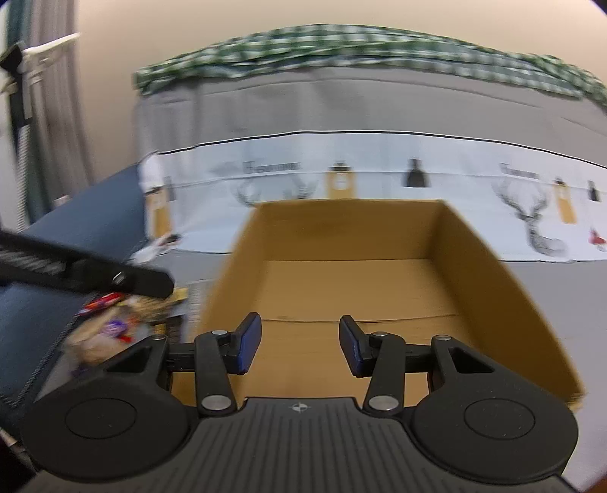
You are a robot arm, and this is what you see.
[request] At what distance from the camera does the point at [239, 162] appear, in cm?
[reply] 62.6 centimetres
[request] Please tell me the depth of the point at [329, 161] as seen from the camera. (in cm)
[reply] 59.8 centimetres
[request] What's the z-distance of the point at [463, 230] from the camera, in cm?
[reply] 33.2 centimetres
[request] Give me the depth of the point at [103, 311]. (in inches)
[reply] 14.3 inches
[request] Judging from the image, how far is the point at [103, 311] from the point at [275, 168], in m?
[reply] 0.459 metres
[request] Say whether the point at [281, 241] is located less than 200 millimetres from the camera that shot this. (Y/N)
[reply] N
